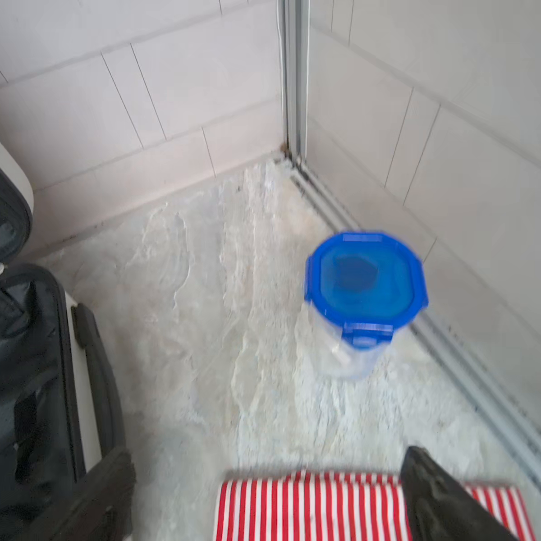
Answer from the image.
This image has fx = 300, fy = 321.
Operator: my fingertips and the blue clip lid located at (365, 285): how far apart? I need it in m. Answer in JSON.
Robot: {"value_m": 0.177}
